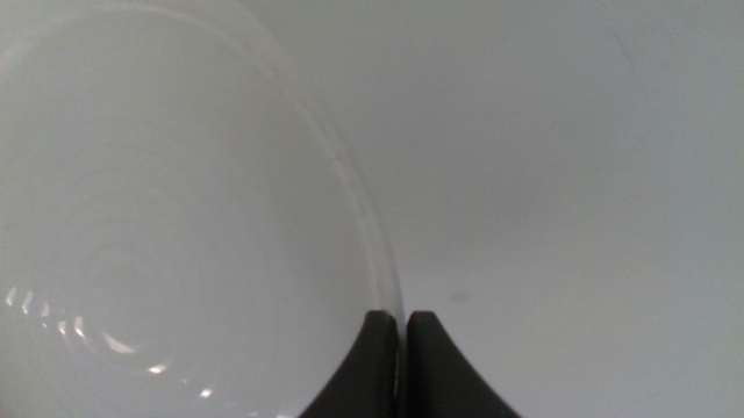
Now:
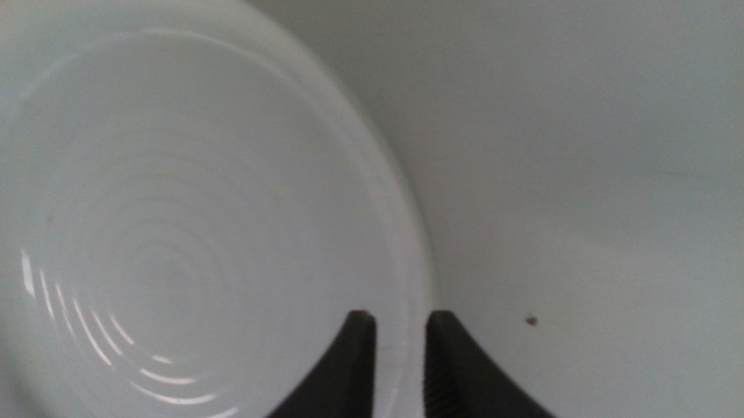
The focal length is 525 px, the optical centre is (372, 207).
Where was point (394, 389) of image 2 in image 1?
out of view
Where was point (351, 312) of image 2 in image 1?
on the gripper
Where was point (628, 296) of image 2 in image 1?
out of view
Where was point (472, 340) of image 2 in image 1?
on the gripper
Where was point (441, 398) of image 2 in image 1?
on the gripper
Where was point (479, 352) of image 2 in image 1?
on the gripper
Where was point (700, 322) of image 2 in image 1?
out of view
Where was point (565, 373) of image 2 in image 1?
out of view
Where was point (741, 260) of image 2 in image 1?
out of view
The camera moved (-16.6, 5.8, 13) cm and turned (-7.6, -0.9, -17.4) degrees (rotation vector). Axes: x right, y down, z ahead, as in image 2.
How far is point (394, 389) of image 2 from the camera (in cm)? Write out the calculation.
Match in image 1: out of view, so can't triangulate
Estimated depth ≈ 17.0 cm
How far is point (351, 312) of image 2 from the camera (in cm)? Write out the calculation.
Match in image 1: it moves with the camera, so can't triangulate
Estimated depth ≈ 11.3 cm
